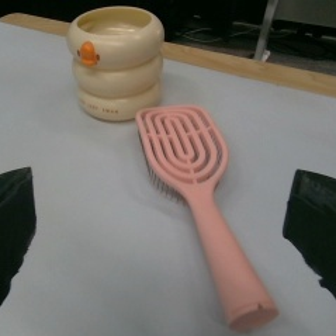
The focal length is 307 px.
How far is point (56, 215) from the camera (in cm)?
26.5
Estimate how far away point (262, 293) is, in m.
0.177
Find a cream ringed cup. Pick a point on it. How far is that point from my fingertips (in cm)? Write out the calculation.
Where the fingertips would meet: pixel (152, 186), depth: about 11.2 cm
Cream ringed cup: pixel (117, 59), depth: about 29.5 cm
Ahead = object depth - fingertip depth = 29.5 - 11.2 = 18.3 cm
Right of the fingertips: about -2.0 cm
Down from the fingertips: about -11.1 cm
Straight-line distance = sqrt(ahead^2 + right^2 + down^2) = sqrt(18.3^2 + (-2.0)^2 + (-11.1)^2) = 21.5 cm
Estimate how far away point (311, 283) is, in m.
0.213
